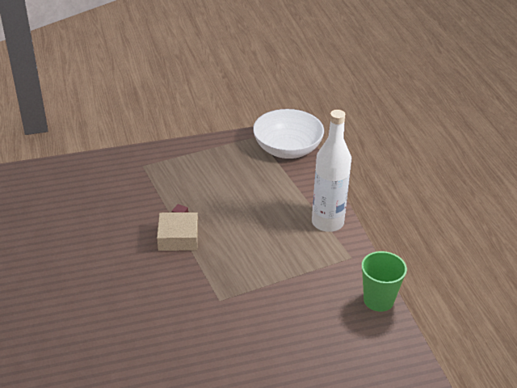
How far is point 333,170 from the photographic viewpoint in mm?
1775

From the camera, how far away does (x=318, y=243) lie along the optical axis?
1858 millimetres

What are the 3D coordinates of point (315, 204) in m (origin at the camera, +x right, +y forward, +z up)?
(0.130, 1.865, -0.023)

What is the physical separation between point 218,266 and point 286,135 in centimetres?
51.4

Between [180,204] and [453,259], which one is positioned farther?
[453,259]

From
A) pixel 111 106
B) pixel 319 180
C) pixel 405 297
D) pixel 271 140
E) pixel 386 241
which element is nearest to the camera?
pixel 319 180

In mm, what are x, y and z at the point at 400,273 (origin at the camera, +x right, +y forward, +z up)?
(292, 1690, -164)

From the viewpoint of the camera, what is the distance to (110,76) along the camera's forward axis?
3869mm

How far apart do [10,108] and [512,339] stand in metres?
2.33

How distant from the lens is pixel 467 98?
377.4 cm

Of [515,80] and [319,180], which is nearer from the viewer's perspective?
[319,180]

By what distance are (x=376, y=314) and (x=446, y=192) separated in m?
1.64

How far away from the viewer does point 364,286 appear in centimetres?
168.1

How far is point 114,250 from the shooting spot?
1830 mm

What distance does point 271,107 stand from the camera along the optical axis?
3.69 m

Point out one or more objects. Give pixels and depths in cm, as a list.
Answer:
- bottle (331, 178): 179.0 cm
- bowl (288, 132): 217.3 cm

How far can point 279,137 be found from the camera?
2163 millimetres

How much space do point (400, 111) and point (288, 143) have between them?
5.405 ft
